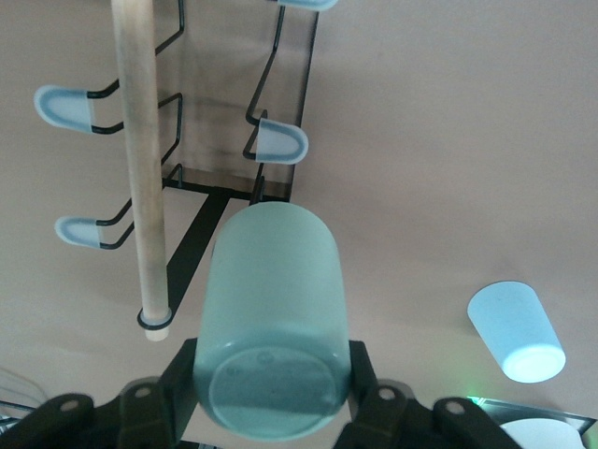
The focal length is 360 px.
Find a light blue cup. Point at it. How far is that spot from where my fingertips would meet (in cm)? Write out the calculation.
Where the fingertips would meet: pixel (277, 357), depth ~ 16.4 cm
Light blue cup: pixel (273, 367), depth ~ 11.8 cm
Ahead = object depth - fingertip depth = 11.8 - 16.4 = -4.6 cm
Right of the fingertips ~ 0.2 cm
Down from the fingertips ~ -1.3 cm
Distance = sqrt(ahead**2 + right**2 + down**2) = sqrt((-4.6)**2 + 0.2**2 + (-1.3)**2) = 4.8 cm
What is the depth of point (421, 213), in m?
0.359
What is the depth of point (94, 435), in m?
0.102
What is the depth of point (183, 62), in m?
0.295
